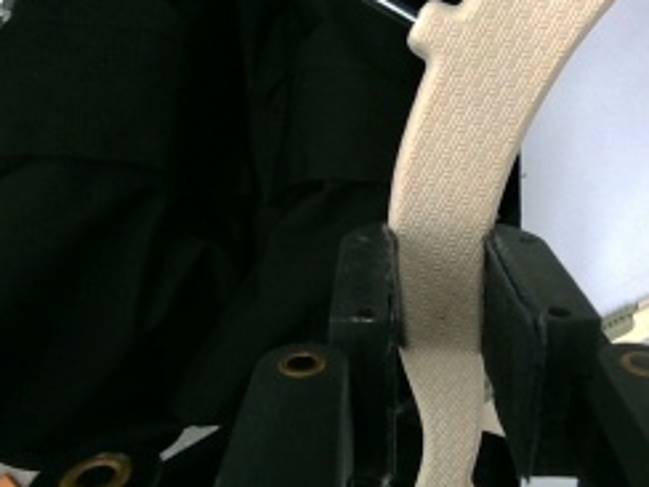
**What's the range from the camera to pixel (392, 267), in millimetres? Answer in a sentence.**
The camera is separated from pixel (392, 267) by 85 mm.

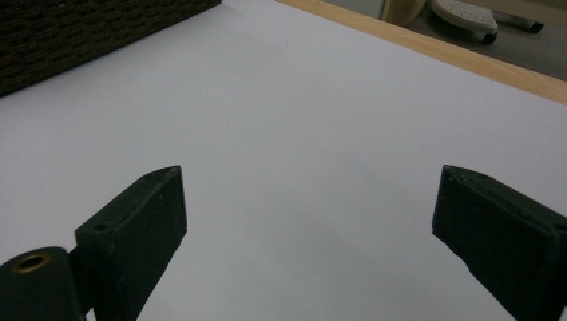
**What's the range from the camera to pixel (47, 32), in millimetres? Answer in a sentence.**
The camera is separated from pixel (47, 32) by 325 mm.

